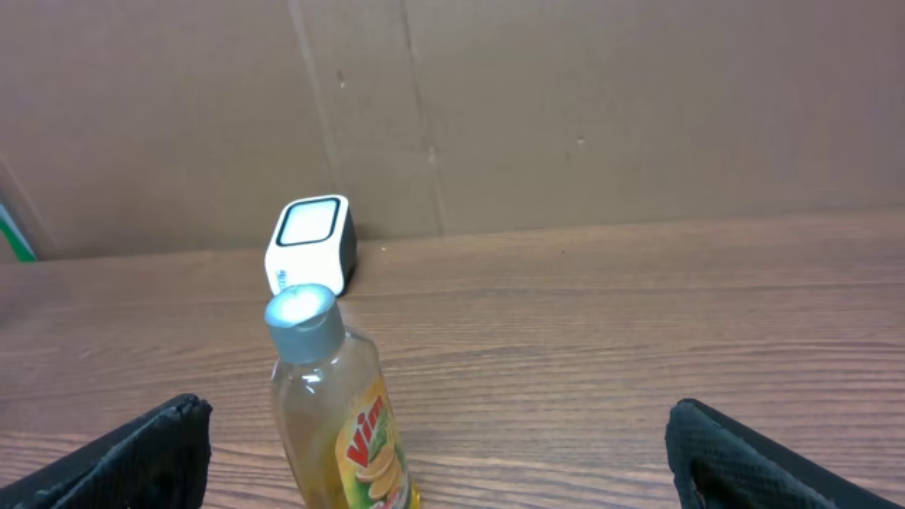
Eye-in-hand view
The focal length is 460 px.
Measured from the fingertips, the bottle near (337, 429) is 130 mm away.
